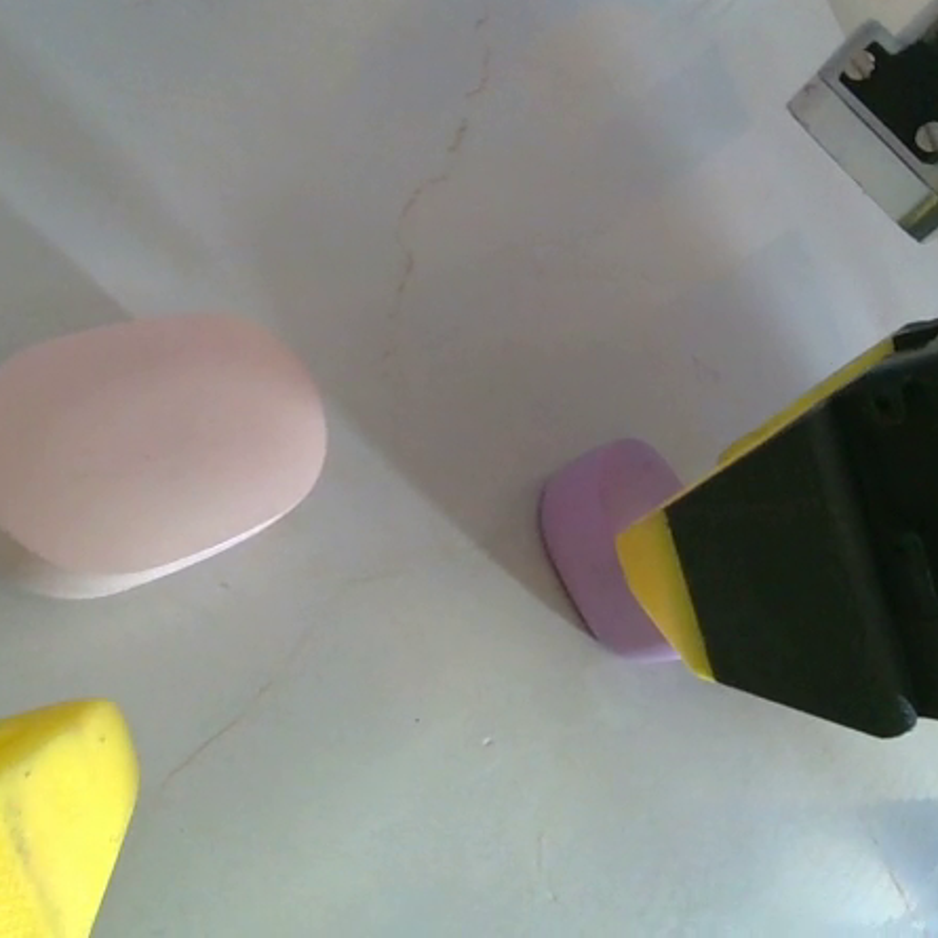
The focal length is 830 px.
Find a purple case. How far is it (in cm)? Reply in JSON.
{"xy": [597, 538], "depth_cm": 20.7}
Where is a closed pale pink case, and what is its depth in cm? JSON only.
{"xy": [140, 456], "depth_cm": 12.7}
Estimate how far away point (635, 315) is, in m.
0.292
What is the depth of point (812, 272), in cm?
42.6
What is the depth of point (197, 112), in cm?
19.1
